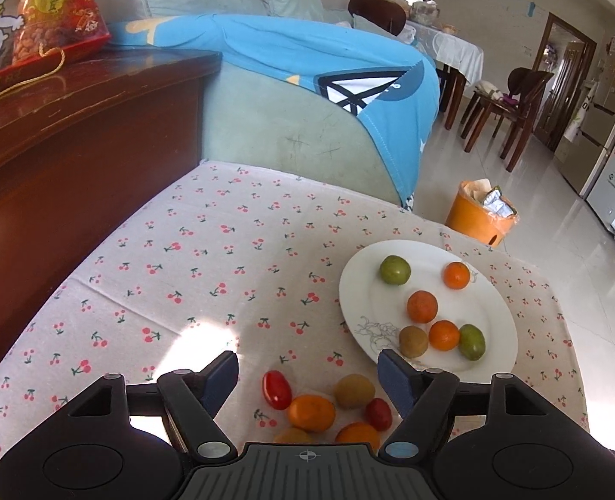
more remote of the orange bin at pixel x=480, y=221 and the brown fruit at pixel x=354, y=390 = The orange bin
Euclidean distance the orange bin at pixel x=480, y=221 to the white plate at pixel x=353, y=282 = 61.6 cm
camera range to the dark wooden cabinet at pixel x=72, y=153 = 23.3 cm
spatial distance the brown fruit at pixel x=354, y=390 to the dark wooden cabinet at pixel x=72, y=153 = 32.2 cm
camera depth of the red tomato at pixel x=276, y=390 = 21.4 cm
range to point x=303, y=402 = 19.9 cm
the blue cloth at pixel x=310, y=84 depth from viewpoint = 37.9 cm
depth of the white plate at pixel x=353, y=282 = 31.7 cm
